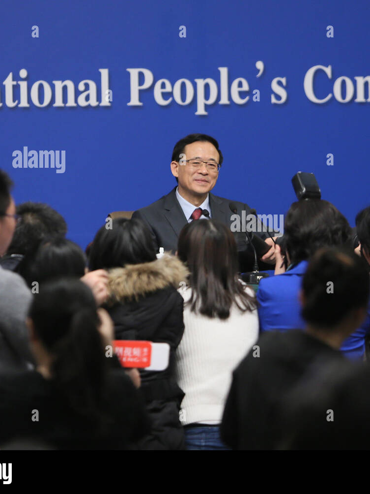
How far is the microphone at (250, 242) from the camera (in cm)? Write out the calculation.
Edge pixels: (235, 202), (250, 284)
True size parallel to the image plane ≈ 38.5 cm
Size in pixels = √((250 - 235)² + (284 - 202)²) = 83 px
Focal length ≈ 690 px
Distance = focal length · true size / size in pixels = 690 · 38.5 / 83 = 320.1 cm
